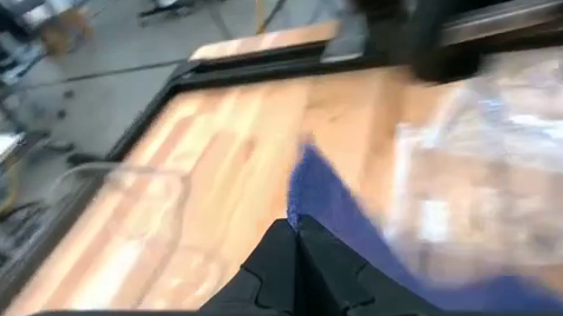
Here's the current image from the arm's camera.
Q1. Camera-to-spot at x=190, y=125 range? Use cm. Round it.
A1. about 59 centimetres

Q2. Depth comparison between the spot at x=222, y=33 and the spot at x=407, y=254: which is farther?
A2. the spot at x=222, y=33

Q3. Is the spot at x=50, y=78 less than 230 centimetres away from where the picture was taken?
A3. no

Q4. Looking at this photo, is the spot at x=322, y=57 or the spot at x=432, y=261 farther from where the picture was taken?
A4. the spot at x=322, y=57

Q5. Can you tell how far the spot at x=459, y=127 is from the camera? Use cm. Round it.
A5. about 41 centimetres

